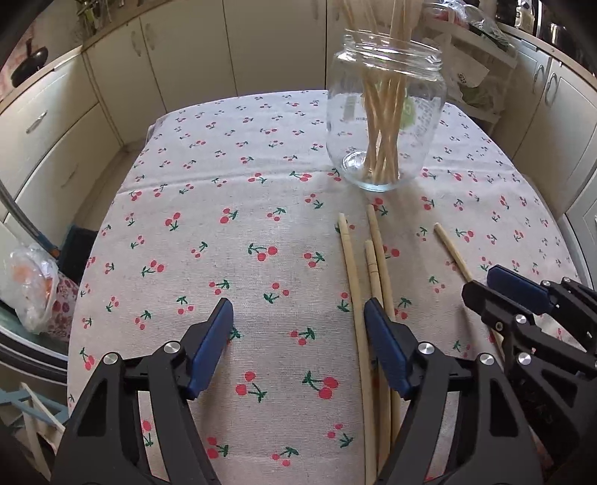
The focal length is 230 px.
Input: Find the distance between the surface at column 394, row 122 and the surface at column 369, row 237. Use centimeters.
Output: 8.0
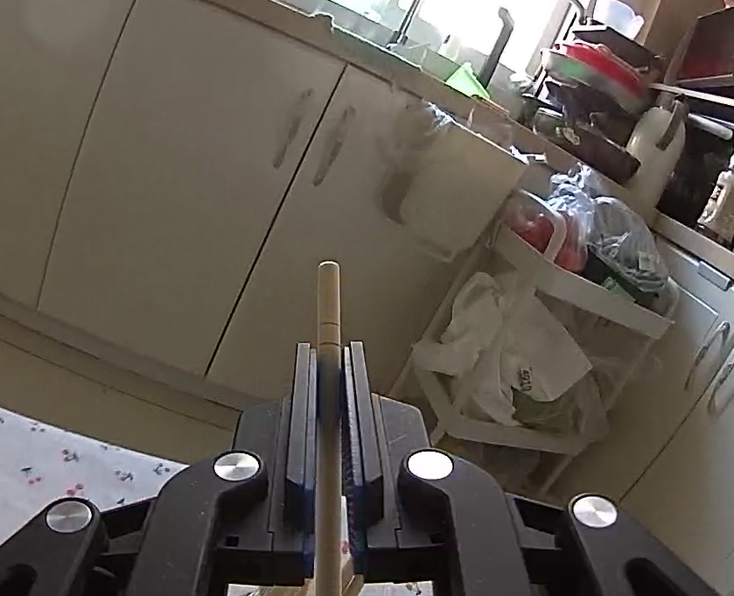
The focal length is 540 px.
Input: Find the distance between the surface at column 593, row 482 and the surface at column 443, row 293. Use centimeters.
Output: 51.0
